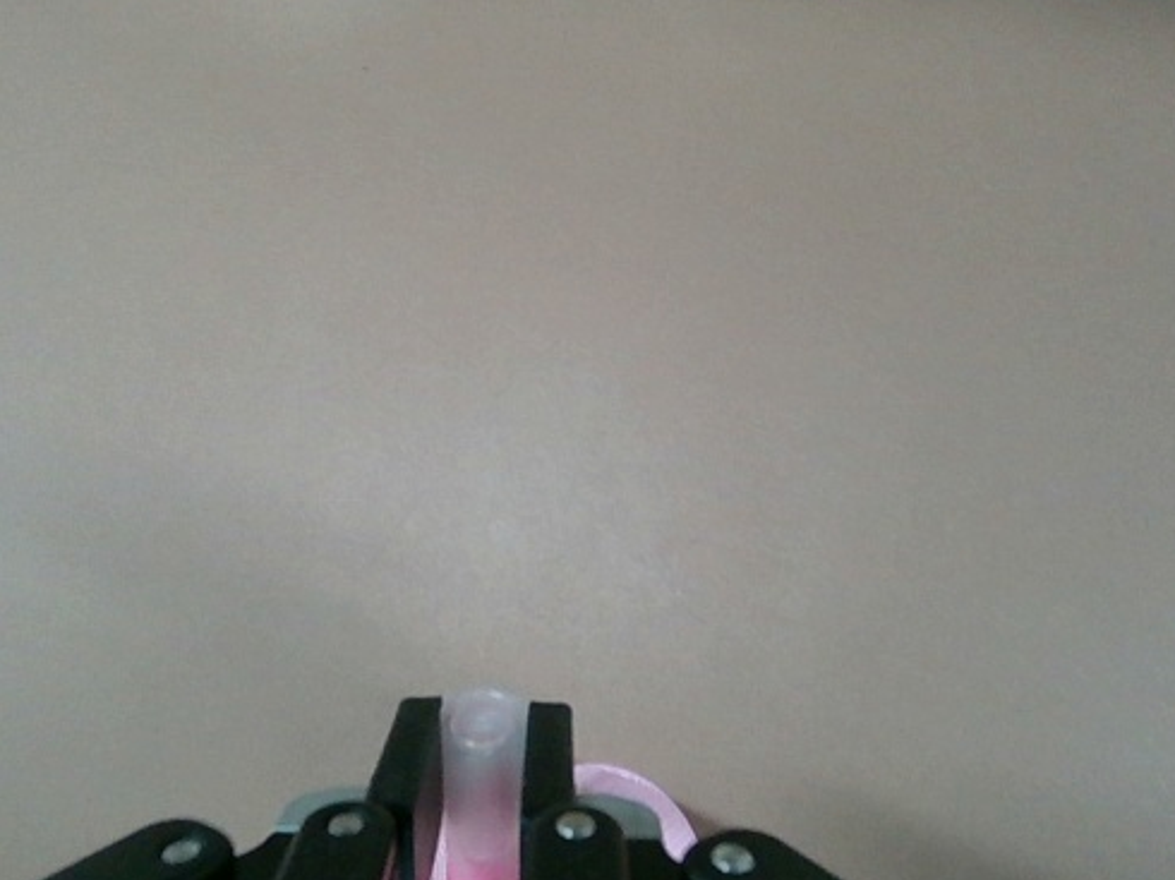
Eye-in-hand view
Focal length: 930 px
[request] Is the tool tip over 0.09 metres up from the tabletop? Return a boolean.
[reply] True.
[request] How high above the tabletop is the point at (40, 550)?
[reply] Roughly 0.000 metres.
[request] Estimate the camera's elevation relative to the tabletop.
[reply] Roughly 0.365 metres.
